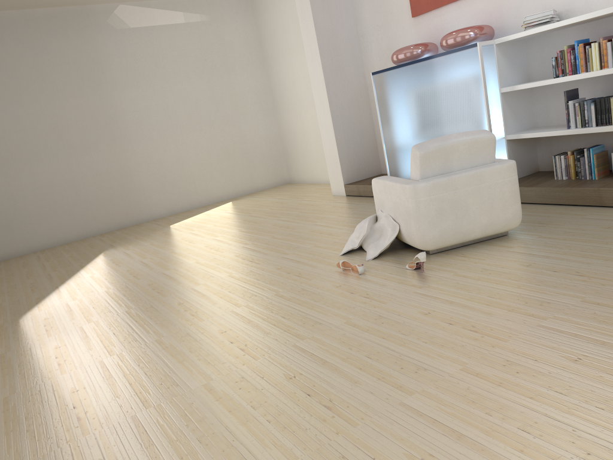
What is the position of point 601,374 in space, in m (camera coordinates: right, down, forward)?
(1.17, 0.57, 2.10)

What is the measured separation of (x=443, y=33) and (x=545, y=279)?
401 centimetres

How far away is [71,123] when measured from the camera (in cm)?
845

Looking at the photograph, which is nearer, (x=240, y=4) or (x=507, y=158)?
(x=507, y=158)

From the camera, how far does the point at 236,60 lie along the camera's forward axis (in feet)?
32.1

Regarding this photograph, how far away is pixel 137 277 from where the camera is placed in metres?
5.30

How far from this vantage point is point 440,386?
2.25 m

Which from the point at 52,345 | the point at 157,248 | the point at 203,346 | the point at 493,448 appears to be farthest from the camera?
the point at 157,248

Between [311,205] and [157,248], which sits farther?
[311,205]

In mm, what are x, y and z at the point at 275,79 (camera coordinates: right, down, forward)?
(-582, -2790, 9837)

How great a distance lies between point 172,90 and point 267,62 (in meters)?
1.88

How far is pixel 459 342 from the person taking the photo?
260 centimetres

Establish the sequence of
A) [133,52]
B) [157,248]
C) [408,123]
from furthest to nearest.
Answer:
1. [133,52]
2. [157,248]
3. [408,123]

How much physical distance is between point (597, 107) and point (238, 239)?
3811 mm

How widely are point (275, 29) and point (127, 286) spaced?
605 cm

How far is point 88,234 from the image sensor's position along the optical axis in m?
8.71

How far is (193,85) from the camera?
9.40 meters

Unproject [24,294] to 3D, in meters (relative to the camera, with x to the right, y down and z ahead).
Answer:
(-2.94, 0.68, 5.53)

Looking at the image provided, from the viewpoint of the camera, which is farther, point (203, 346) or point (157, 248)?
point (157, 248)

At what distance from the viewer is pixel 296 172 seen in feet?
33.3

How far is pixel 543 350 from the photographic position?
93.2 inches

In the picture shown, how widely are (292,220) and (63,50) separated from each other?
484 centimetres

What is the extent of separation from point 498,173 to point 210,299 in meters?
2.37
